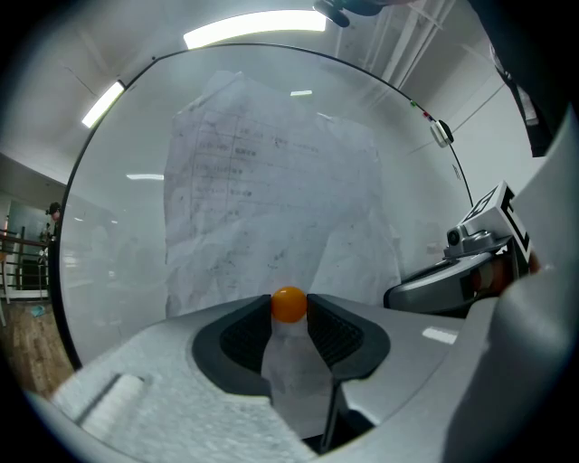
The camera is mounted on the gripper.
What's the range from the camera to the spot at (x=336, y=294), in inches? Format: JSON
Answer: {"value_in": 4.6}
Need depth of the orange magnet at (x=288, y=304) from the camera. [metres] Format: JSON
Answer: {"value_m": 0.113}
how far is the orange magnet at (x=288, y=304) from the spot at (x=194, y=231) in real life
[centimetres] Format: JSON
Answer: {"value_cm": 10.0}
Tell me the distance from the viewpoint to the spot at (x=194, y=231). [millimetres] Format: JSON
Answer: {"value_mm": 95}
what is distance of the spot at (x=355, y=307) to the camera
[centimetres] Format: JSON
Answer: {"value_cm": 7.8}
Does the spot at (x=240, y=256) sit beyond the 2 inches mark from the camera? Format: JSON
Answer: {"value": true}
